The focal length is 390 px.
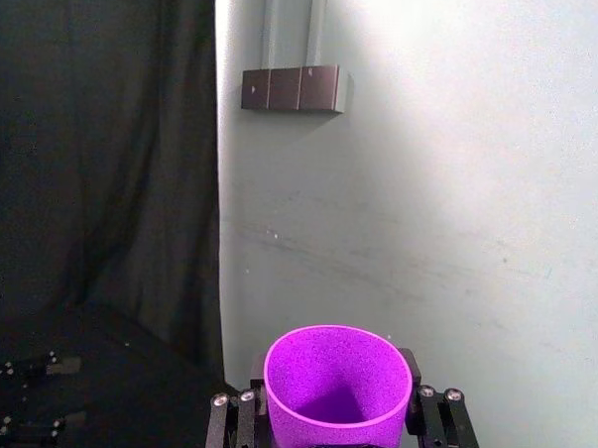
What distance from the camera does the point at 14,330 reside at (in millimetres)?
767

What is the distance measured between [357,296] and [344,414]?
0.669 metres

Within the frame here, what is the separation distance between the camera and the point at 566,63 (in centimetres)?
55.9

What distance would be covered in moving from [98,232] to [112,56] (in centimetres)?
38.2

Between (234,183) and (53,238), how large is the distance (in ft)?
1.383

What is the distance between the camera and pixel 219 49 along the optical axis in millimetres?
938

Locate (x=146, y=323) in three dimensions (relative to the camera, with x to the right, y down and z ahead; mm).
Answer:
(-382, 250, 981)

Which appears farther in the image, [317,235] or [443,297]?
[317,235]

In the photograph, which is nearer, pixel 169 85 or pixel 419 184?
pixel 419 184

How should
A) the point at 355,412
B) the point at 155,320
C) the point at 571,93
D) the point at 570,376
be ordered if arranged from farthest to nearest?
the point at 155,320 > the point at 570,376 > the point at 571,93 > the point at 355,412

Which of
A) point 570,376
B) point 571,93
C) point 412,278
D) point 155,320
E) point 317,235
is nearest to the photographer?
point 571,93

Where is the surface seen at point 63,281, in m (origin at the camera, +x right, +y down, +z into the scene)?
(-0.515, 0.127, 0.859)

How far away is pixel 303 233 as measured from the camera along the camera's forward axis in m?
0.890

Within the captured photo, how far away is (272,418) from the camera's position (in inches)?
5.18

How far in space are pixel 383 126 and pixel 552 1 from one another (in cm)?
31.5

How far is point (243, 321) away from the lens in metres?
1.052

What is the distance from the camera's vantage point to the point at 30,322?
795mm

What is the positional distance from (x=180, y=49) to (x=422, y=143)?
59.0 cm

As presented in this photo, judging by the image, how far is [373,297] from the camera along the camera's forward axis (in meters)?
0.796

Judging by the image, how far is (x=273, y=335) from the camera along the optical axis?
3.242 feet

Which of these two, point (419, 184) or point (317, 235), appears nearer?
point (419, 184)

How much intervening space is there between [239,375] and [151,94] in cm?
76.4

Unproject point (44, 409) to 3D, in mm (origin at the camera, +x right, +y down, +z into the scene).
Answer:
(-370, 270, 570)
